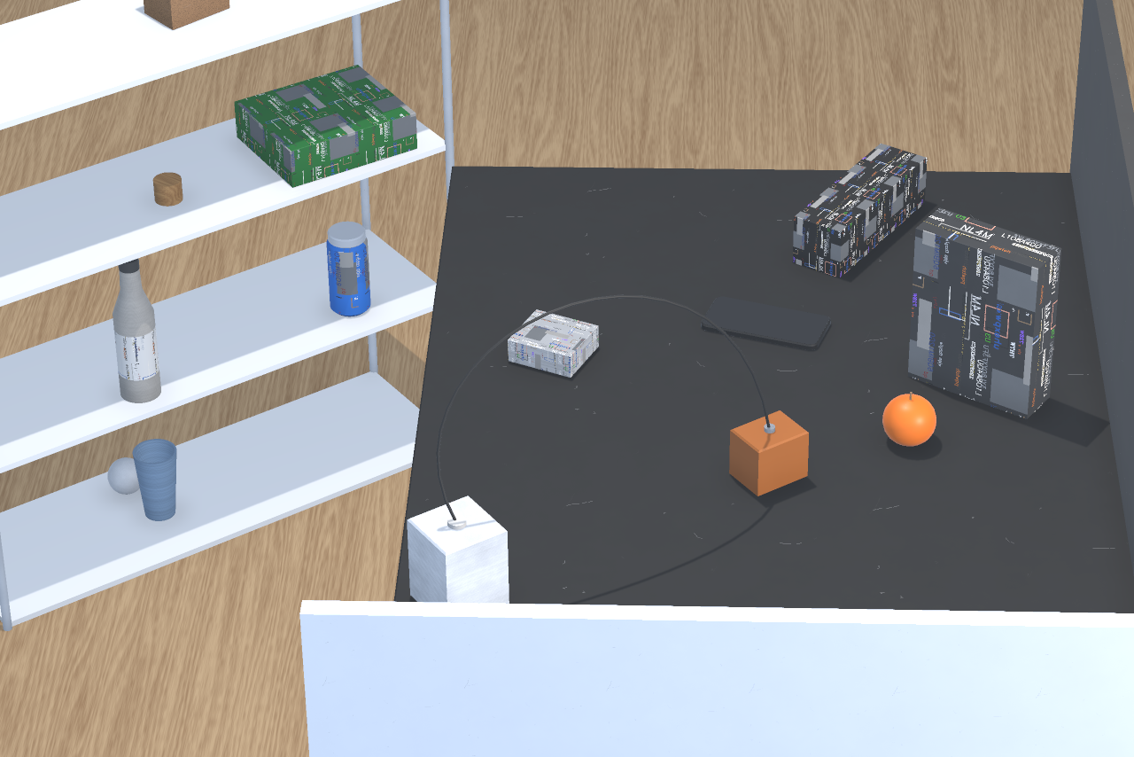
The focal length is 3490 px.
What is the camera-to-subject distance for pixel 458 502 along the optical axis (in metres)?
3.775

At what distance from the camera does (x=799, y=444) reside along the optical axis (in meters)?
3.953

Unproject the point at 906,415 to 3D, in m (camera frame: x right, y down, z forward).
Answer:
(0.390, 0.042, 4.001)

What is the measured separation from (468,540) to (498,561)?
0.050 metres

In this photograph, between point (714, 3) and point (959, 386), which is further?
point (714, 3)

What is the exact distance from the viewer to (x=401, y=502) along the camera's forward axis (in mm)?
5354

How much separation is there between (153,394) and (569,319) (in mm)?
1072

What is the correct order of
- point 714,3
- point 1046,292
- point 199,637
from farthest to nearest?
point 714,3 → point 199,637 → point 1046,292

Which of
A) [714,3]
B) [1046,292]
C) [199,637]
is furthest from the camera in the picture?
[714,3]

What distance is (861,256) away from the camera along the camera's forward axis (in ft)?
14.347

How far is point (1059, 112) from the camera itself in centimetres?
633.6

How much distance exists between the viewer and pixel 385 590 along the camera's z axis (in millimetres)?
5169

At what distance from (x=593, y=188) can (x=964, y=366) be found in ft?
2.147

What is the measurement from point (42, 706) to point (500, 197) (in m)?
1.057

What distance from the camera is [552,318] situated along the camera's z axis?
4.213m

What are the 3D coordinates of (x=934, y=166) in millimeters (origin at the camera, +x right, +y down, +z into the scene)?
(651, -376, 6180)

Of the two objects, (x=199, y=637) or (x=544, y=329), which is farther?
(x=199, y=637)

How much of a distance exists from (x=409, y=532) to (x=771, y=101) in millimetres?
2763

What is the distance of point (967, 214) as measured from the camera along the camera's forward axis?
4.463 m

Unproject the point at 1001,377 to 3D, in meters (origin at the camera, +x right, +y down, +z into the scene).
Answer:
(0.507, -0.002, 4.070)

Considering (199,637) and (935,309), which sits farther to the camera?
(199,637)

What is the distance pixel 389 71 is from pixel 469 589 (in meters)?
2.872

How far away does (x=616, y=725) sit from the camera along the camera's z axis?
3.062m
